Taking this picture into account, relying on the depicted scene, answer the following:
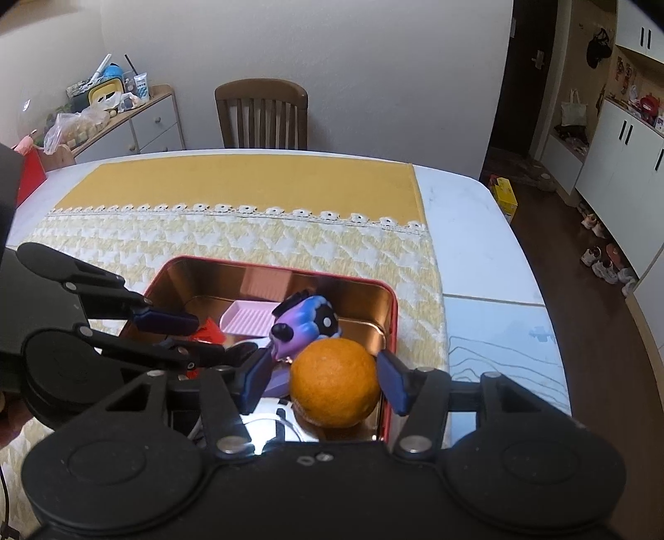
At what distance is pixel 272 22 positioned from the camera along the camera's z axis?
2.604 feet

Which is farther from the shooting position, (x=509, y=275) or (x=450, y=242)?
(x=450, y=242)

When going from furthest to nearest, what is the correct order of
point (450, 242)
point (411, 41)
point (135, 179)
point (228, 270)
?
1. point (411, 41)
2. point (135, 179)
3. point (450, 242)
4. point (228, 270)

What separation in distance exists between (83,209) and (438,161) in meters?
1.203

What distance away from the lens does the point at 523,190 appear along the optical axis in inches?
76.67

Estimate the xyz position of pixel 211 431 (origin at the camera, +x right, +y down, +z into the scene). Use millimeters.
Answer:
(-26, 33, 60)

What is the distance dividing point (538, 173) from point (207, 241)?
2.749 meters

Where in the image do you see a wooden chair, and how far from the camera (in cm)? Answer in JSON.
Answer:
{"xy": [262, 114], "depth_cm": 103.6}

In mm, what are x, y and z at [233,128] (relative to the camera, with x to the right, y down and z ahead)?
(-379, -636, 1125)

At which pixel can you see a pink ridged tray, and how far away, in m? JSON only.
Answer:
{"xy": [249, 318], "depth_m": 0.239}

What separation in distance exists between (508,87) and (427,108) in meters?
1.870

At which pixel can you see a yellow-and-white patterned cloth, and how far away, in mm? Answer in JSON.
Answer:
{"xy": [249, 237], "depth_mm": 346}

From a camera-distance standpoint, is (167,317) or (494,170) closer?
(167,317)

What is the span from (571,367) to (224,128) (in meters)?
1.777

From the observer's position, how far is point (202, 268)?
24.1 cm

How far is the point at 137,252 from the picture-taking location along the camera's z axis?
0.335 m

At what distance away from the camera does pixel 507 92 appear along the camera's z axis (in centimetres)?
197.4

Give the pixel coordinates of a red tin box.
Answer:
[390, 316]

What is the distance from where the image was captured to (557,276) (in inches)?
52.69

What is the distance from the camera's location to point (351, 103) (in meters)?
1.013

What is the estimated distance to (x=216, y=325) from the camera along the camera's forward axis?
23.4 centimetres
